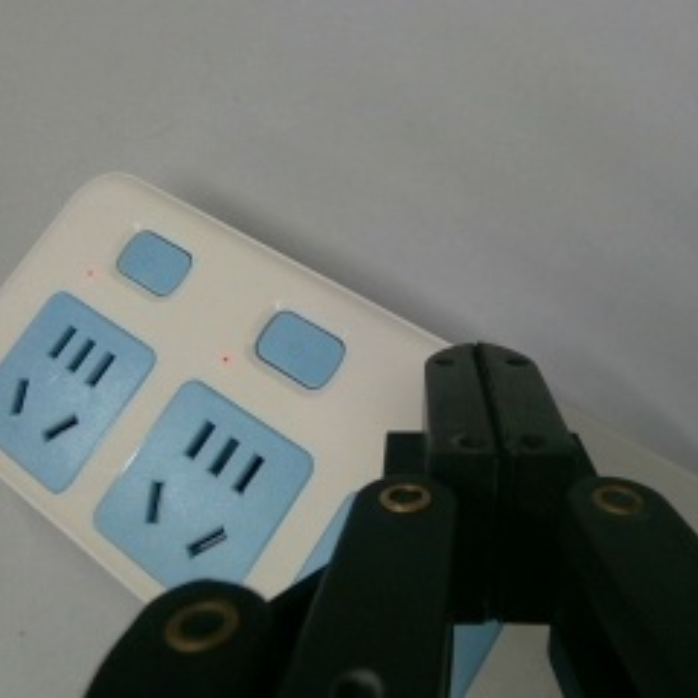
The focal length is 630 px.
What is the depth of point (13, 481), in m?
0.129
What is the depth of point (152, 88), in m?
0.195
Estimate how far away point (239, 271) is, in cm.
13.3
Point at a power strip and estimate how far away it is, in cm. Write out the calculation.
Position in the image: (175, 385)
Edges: (69, 537), (289, 259)
Span in pixels = √((289 - 69)² + (537 - 259)²) = 355 px
Physical span ≈ 6.9 cm
Distance from the camera = focal length · physical span / span in pixels = 630 · 6.9 / 355 = 12.2 cm
